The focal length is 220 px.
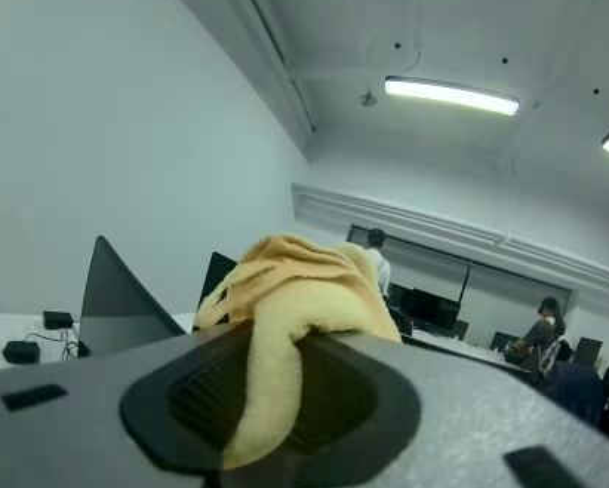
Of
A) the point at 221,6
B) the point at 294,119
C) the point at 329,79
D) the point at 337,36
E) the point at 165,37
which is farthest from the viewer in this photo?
the point at 294,119

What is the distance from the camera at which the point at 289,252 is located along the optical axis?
10.7 cm

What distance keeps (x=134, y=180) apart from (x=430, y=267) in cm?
354.4

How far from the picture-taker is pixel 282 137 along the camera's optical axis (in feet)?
8.278

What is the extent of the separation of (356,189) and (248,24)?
2522 mm

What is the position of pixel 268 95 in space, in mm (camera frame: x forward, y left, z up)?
(2305, 391, 1780)

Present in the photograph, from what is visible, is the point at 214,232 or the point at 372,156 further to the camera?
the point at 372,156

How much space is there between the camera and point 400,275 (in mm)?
3221

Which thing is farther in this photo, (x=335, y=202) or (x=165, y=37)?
(x=335, y=202)

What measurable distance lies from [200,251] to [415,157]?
3020 millimetres

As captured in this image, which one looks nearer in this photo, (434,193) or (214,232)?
(214,232)

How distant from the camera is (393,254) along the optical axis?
3.283m

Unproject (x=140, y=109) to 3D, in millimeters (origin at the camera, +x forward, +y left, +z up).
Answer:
(935, 945, 770)

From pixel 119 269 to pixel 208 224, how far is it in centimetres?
172.6

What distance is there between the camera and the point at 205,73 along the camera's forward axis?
126.0cm

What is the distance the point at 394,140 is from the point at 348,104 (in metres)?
0.864

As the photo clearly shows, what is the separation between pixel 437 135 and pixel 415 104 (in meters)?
0.624

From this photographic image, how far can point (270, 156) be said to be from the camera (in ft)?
7.843

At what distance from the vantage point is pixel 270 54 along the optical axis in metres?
1.969

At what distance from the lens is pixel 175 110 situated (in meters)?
1.159

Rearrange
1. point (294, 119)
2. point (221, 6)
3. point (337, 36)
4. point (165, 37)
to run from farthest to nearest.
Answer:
point (294, 119), point (337, 36), point (221, 6), point (165, 37)

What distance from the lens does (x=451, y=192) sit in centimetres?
274.9

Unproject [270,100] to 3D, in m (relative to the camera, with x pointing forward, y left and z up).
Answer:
(2.360, 0.380, 1.751)
